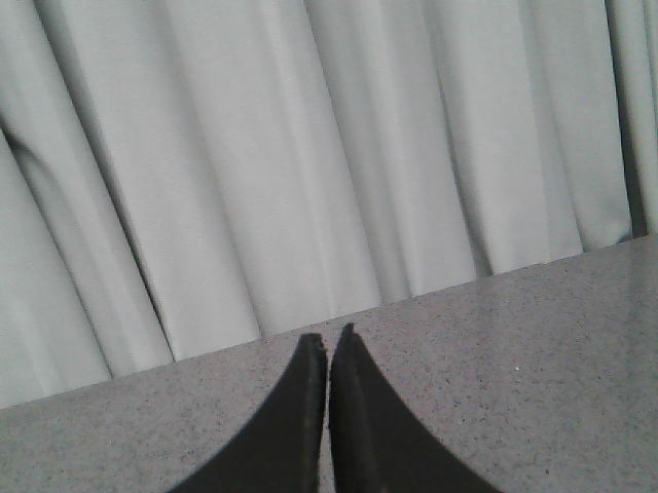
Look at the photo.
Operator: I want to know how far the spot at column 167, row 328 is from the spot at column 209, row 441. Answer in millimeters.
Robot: That's roughly 181 millimetres.
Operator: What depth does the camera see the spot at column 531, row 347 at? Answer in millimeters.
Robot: About 503 millimetres from the camera.
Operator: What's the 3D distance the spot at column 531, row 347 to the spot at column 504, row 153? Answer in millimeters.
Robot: 247 millimetres
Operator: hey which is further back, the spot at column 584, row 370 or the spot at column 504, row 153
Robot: The more distant is the spot at column 504, row 153.
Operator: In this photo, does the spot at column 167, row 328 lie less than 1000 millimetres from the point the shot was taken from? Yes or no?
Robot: yes
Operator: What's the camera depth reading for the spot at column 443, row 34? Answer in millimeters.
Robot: The spot at column 443, row 34 sits about 607 millimetres away.
